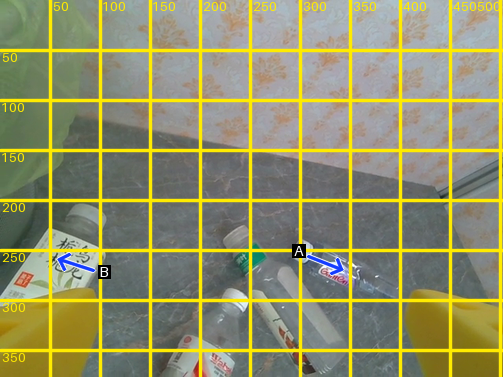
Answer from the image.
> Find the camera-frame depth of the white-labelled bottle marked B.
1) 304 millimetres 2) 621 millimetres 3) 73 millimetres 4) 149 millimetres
1
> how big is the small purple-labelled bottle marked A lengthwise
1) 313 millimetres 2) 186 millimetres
2
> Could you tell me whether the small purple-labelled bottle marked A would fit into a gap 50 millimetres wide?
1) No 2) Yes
2
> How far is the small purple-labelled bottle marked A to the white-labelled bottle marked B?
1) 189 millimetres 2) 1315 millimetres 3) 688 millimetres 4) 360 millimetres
4
